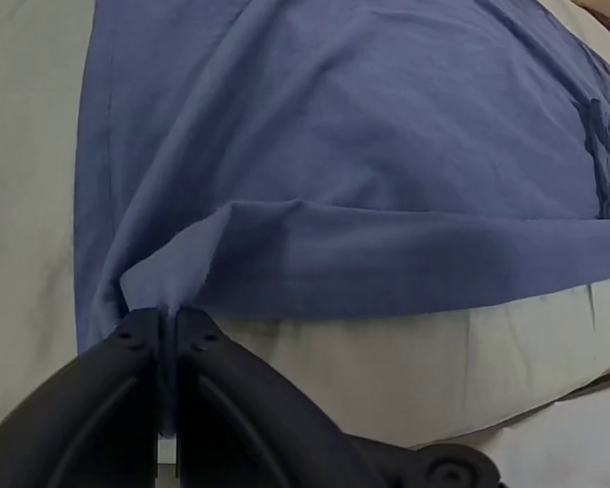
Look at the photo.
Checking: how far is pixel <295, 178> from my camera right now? 21 cm
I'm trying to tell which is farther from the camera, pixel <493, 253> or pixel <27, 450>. pixel <493, 253>
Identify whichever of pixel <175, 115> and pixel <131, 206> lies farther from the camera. pixel <175, 115>
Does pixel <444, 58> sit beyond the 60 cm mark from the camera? no
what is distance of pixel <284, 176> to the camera 21 cm
